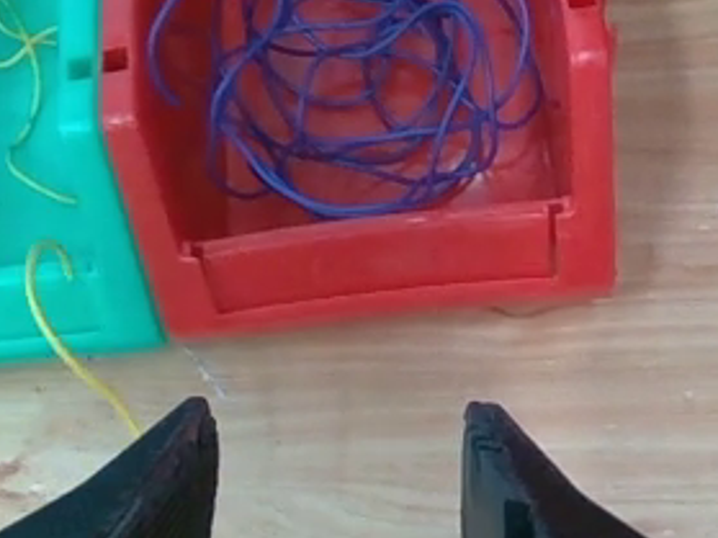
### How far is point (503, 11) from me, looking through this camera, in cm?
Somewhere near 34.5 centimeters.

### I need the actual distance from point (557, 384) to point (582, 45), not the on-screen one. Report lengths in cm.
9.9 centimeters

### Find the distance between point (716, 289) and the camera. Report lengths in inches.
It's about 12.1 inches away.

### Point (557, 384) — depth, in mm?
About 307 millimeters from the camera.

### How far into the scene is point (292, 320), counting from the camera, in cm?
Depth: 29.4 centimeters.

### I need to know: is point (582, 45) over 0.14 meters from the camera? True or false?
True.

